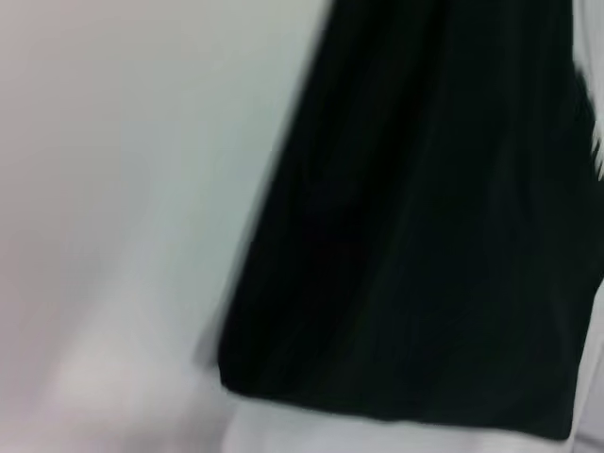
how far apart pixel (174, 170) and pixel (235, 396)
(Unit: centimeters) approximately 8 cm
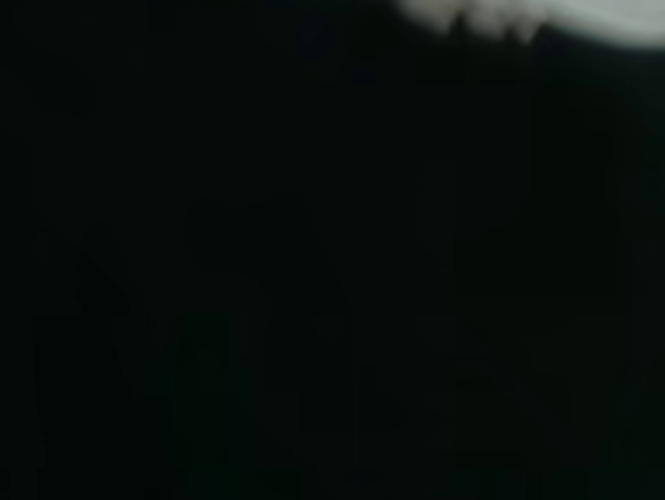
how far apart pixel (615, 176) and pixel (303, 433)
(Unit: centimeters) approximately 23 cm
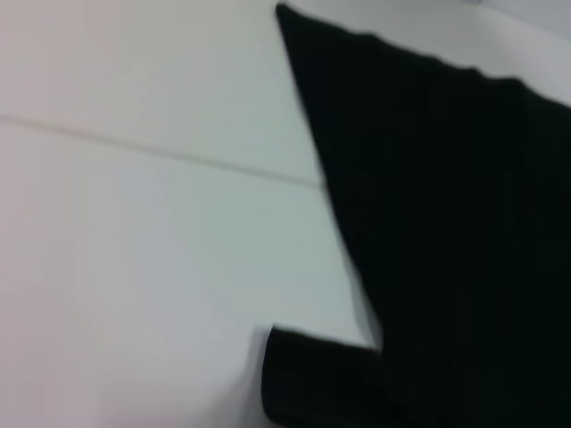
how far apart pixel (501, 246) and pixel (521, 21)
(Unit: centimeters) approximately 69 cm
